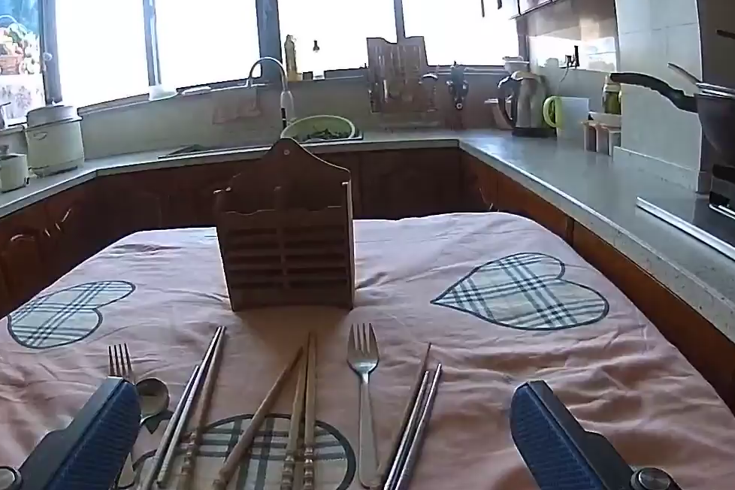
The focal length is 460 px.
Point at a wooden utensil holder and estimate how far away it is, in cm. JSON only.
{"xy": [285, 217], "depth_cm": 48.1}
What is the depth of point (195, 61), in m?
2.237
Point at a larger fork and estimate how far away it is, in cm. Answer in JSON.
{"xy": [360, 346], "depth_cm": 42.0}
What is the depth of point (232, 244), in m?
0.499
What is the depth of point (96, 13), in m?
2.161
